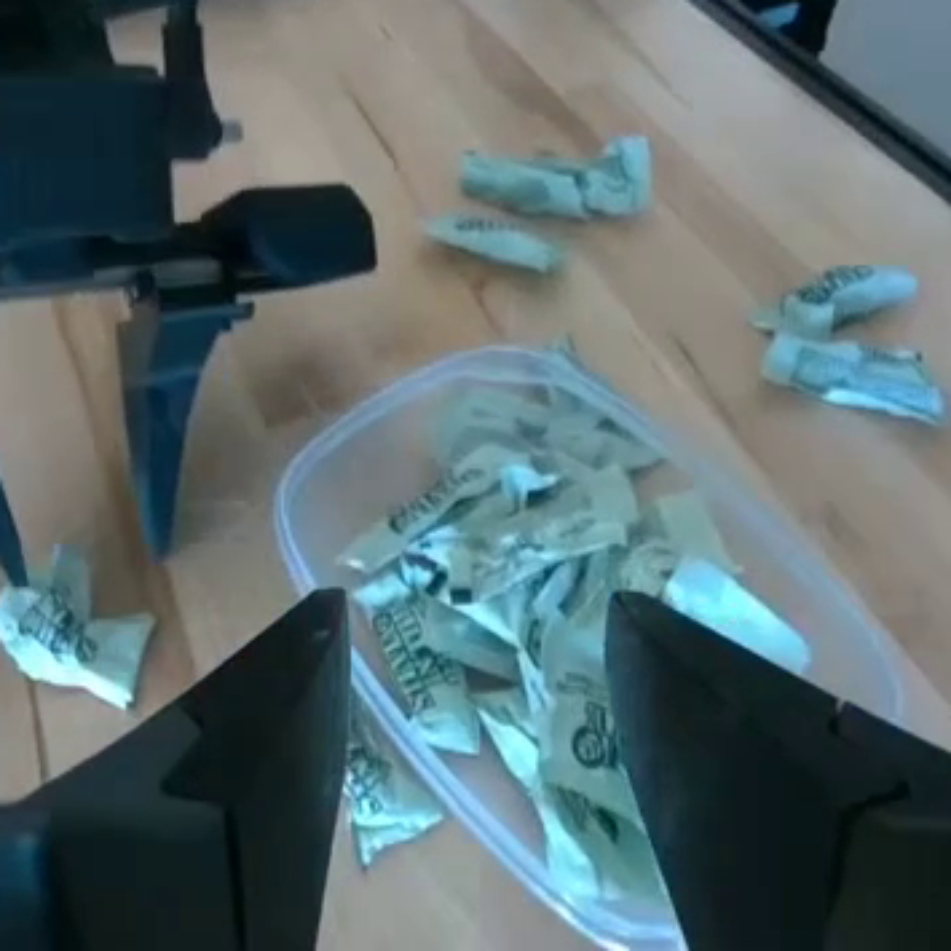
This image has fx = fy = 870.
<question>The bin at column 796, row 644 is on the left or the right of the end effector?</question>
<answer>right</answer>
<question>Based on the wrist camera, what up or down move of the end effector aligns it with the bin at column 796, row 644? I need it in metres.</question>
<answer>0.046 m down</answer>
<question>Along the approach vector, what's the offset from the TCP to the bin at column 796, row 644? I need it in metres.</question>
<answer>0.073 m</answer>
